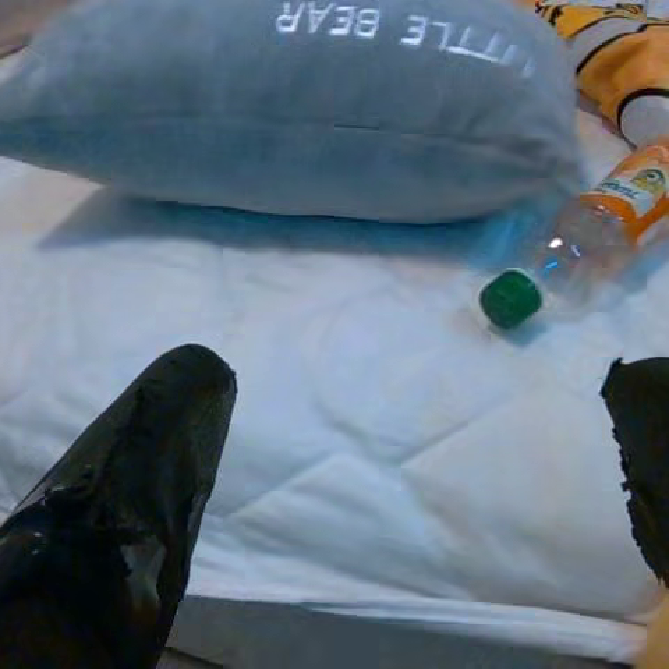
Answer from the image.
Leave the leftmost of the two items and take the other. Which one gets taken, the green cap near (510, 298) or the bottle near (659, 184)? the bottle
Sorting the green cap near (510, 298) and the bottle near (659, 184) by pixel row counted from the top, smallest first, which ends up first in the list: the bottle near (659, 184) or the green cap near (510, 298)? the bottle
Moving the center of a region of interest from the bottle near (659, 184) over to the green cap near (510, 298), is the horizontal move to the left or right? left
